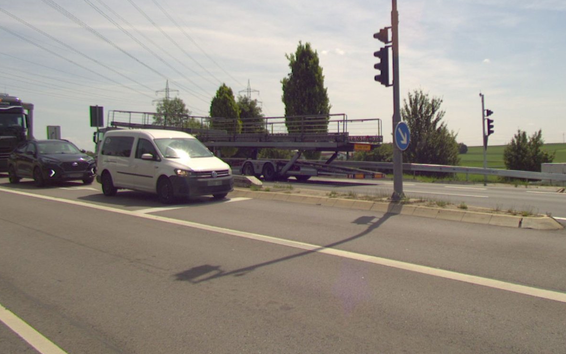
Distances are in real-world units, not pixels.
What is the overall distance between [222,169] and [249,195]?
1.13 metres

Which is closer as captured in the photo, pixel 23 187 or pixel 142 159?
pixel 142 159

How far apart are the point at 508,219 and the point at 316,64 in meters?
28.0

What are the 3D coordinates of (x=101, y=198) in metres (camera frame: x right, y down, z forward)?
(-4.88, 0.53, 13.37)

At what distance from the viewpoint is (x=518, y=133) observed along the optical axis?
40.0 meters

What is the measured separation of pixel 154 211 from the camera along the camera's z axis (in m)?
10.7

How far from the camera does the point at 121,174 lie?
13.0 m

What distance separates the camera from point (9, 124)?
22905 mm

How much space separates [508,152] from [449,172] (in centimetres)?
2034

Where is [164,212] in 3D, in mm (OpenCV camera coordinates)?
(-2462, 716, 10284)

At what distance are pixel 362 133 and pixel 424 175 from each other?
13148mm

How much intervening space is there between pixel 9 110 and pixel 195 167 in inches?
616

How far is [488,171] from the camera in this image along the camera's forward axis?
2330 centimetres

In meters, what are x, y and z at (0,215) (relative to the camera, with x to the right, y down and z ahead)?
(-5.90, 0.76, 10.61)

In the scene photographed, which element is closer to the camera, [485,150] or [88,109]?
[88,109]

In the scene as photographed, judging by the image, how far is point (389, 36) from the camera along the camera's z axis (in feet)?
32.6

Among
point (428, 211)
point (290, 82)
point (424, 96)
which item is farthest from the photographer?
point (290, 82)

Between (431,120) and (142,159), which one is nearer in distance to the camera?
(142,159)

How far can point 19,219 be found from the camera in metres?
9.85

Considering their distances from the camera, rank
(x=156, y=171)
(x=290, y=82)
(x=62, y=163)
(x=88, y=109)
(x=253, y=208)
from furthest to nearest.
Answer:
(x=290, y=82)
(x=88, y=109)
(x=62, y=163)
(x=156, y=171)
(x=253, y=208)

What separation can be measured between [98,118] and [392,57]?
15.7 metres

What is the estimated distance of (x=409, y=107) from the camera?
2978cm

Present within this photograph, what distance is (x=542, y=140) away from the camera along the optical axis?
39.7 meters
